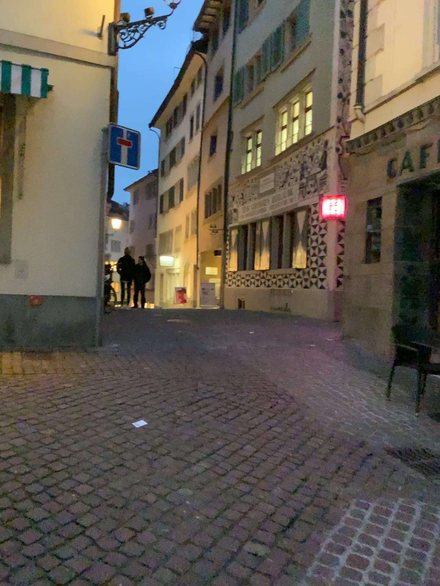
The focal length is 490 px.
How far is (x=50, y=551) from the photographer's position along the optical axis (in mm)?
2145

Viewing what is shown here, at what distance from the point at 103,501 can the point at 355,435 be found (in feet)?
7.44

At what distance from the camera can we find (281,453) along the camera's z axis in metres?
3.49

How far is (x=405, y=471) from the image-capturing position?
11.2ft

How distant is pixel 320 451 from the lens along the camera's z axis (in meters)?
3.62

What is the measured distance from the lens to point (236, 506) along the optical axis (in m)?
2.70

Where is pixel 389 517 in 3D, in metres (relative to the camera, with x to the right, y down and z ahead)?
(0.95, 1.29, 2.72)

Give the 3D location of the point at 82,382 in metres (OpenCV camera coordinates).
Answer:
(-1.33, 0.93, 4.72)

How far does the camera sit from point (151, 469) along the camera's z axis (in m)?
3.02

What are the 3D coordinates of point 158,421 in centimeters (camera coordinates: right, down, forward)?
(-49, 107, 388)

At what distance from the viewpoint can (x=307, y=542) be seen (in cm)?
241

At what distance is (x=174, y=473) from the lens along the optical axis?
3.00 m

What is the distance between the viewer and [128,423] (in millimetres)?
3738

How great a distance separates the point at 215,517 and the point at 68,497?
791 mm
